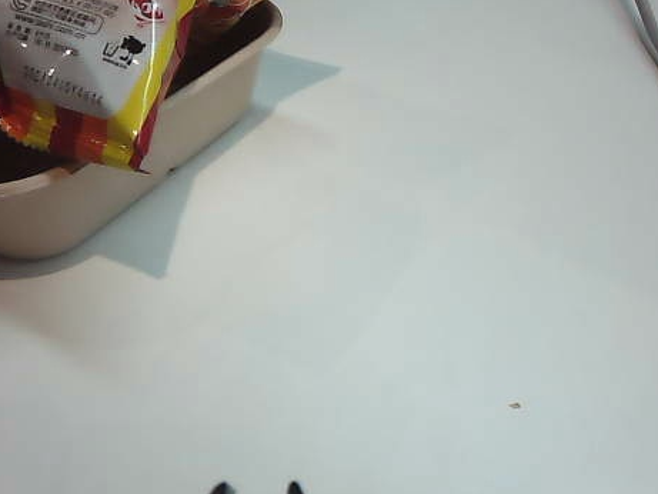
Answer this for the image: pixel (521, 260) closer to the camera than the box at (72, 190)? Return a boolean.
False
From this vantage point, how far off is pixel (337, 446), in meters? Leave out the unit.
0.200
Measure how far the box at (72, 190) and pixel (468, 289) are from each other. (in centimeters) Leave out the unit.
14.9
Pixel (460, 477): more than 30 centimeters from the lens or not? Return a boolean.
False
